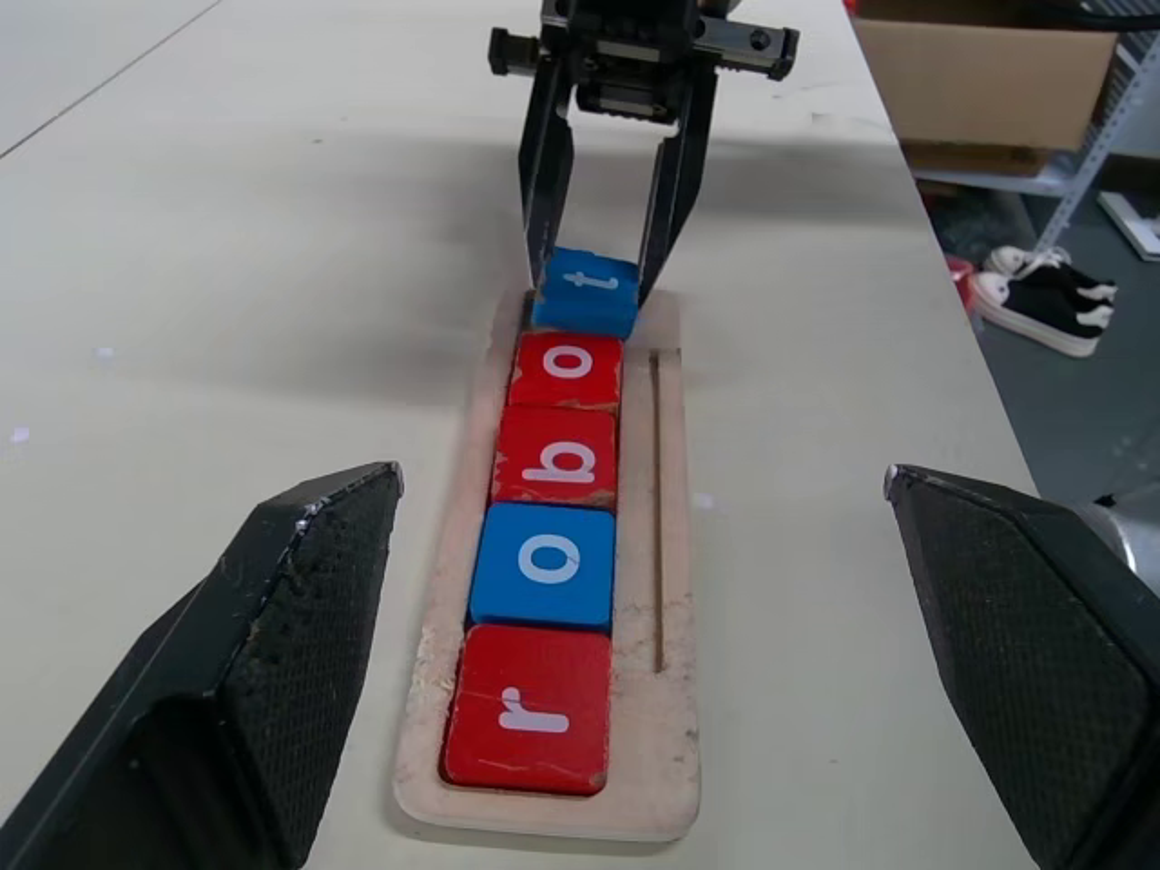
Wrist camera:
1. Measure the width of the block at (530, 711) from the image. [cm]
3.0 cm
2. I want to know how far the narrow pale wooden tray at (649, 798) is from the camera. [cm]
13.5 cm
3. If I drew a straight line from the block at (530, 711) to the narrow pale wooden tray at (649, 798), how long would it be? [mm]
28 mm
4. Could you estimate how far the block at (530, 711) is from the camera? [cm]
13.9 cm
